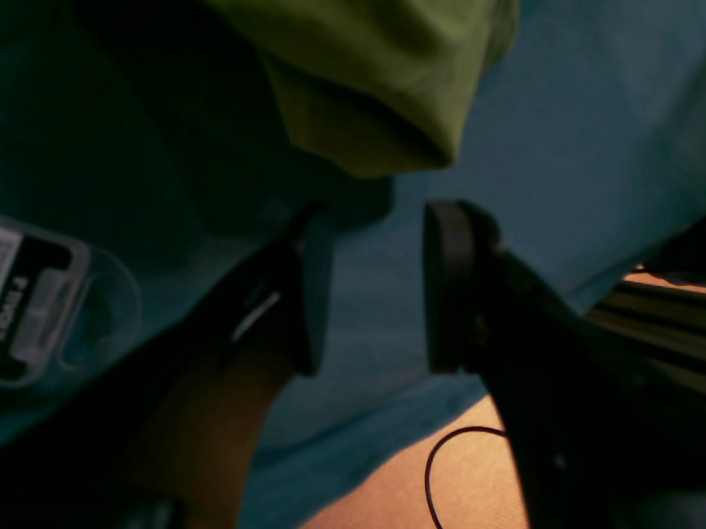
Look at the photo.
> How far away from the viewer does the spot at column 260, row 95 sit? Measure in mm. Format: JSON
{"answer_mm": 155}
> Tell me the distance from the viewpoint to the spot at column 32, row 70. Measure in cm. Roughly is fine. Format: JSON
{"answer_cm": 14}
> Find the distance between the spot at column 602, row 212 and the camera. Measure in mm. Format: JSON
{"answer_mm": 193}
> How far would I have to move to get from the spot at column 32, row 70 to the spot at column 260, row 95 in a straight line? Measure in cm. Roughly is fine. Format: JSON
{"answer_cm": 7}
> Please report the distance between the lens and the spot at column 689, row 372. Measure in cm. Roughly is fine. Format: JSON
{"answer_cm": 19}
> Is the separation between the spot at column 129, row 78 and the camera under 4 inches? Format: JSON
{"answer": false}
